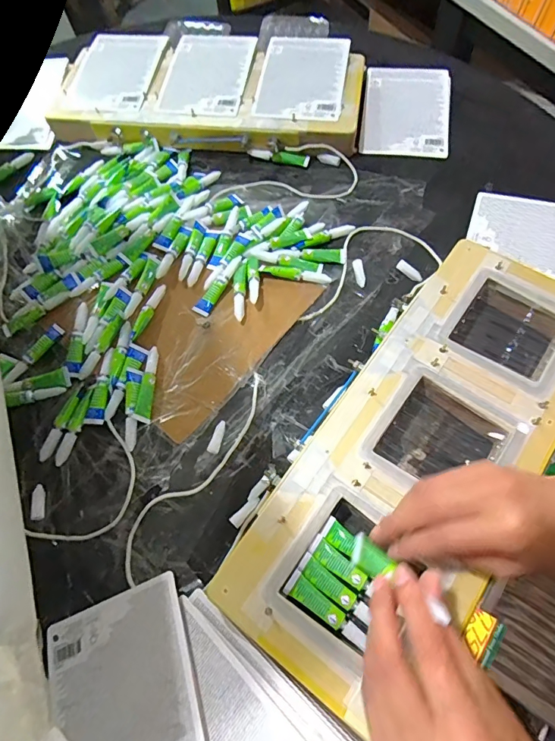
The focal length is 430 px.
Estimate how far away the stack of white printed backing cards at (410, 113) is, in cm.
60.0
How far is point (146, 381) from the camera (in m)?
0.43
